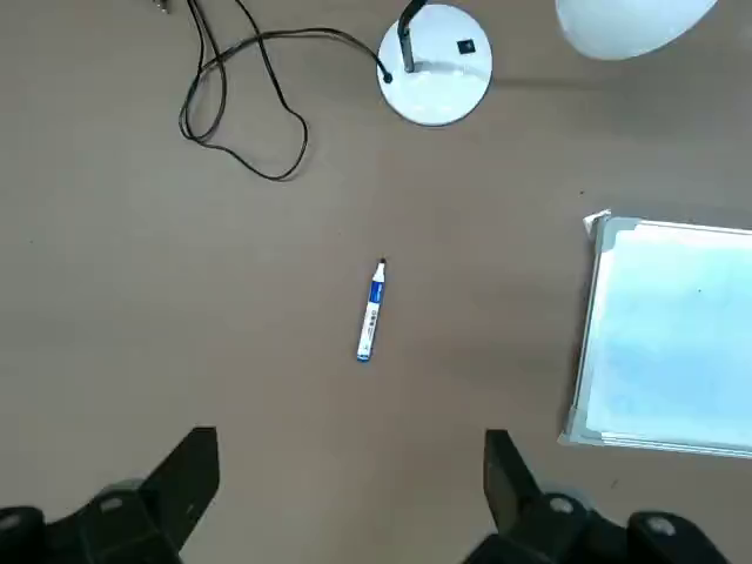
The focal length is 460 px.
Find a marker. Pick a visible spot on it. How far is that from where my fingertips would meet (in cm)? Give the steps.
Where the fingertips would meet: at (353, 436), depth ~ 15.6 cm
Marker: at (370, 310), depth ~ 58.6 cm
Ahead = object depth - fingertip depth = 58.6 - 15.6 = 43.0 cm
Right of the fingertips ~ -0.1 cm
Down from the fingertips ~ -2.2 cm
Total distance = sqrt(ahead**2 + right**2 + down**2) = sqrt(43.0**2 + (-0.1)**2 + (-2.2)**2) = 43.1 cm
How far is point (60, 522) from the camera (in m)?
0.101
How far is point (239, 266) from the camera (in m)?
0.597
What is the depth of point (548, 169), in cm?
57.1
